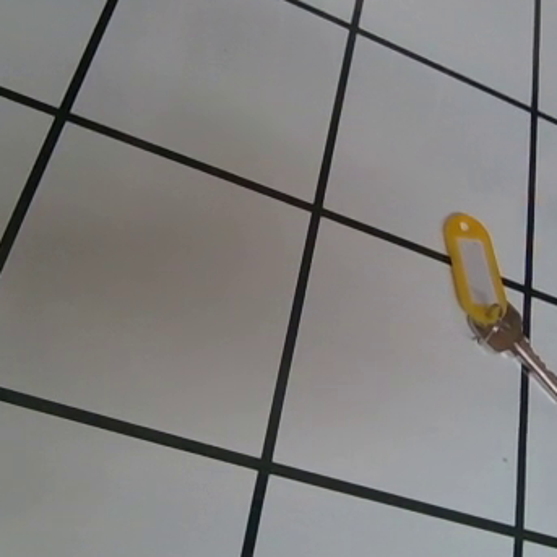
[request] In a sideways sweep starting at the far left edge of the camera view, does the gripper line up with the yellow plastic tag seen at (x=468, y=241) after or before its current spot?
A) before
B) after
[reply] B
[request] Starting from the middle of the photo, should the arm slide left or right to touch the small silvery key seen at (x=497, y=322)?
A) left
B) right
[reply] B
